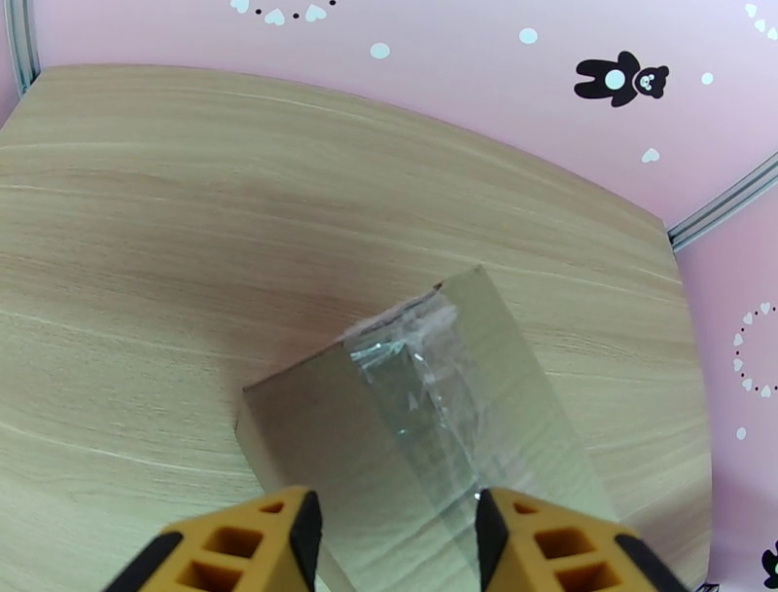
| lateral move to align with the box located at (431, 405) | 1.3 centimeters right |
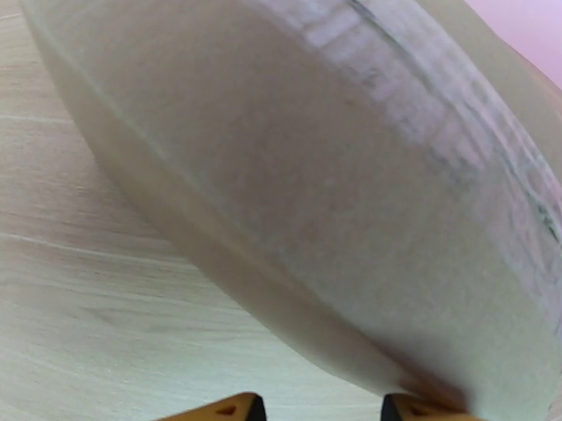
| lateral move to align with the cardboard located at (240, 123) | 1.6 centimeters left |
